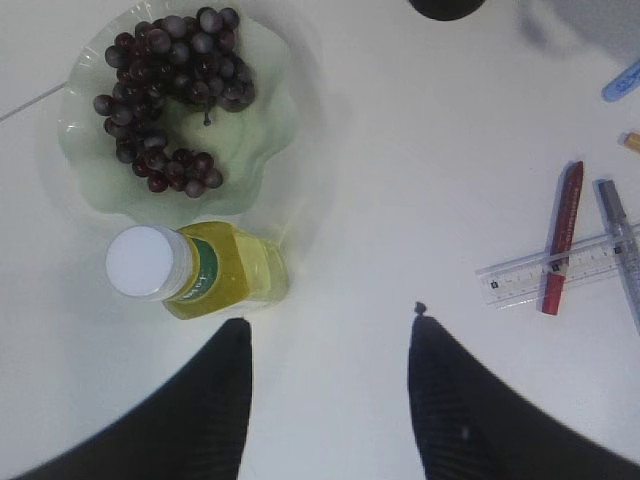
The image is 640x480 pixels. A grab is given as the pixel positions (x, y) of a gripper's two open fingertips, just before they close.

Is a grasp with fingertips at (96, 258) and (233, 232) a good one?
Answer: Yes

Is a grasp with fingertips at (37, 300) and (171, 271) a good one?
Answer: No

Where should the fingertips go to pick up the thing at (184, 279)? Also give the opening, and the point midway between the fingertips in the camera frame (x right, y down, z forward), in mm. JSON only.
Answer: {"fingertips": [[160, 320], [180, 213]], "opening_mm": 62, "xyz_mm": [-87, 25, 286]}

